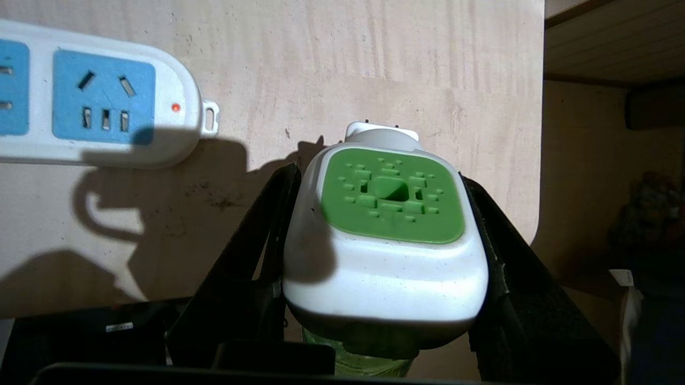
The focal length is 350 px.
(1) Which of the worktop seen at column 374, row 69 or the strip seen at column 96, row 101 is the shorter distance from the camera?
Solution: The strip
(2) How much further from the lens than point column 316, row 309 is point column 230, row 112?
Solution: About 11.6 centimetres
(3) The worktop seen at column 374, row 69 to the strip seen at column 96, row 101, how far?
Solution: About 15.0 centimetres
